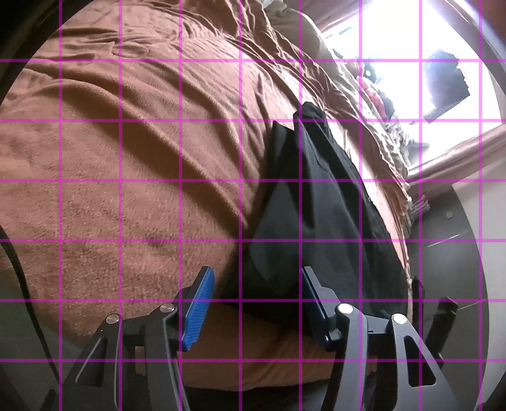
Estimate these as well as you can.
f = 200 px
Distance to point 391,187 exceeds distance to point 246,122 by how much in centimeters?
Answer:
60.2
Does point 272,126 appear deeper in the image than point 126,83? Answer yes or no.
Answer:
yes
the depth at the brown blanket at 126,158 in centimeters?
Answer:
11.3
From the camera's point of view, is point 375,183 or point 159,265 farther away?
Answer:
point 375,183
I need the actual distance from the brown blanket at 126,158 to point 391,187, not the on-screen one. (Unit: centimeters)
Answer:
108.5
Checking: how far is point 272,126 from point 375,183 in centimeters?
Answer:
70.4
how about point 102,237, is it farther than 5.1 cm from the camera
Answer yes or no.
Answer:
yes
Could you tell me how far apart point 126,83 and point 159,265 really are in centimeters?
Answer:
17.4
